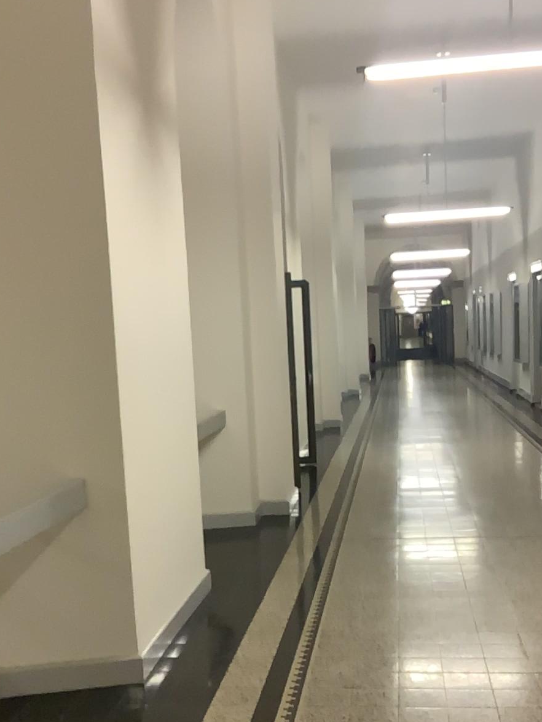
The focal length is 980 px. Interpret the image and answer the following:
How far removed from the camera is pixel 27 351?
4.35 metres

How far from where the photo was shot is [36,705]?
4109 millimetres

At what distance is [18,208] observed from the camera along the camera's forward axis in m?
4.33

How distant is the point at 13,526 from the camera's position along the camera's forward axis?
3613mm

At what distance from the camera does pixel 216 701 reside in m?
4.11

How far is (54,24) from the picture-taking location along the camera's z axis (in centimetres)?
433

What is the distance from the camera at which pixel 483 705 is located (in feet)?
12.9

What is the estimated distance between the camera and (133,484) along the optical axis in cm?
468

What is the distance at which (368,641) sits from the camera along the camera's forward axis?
15.6 ft
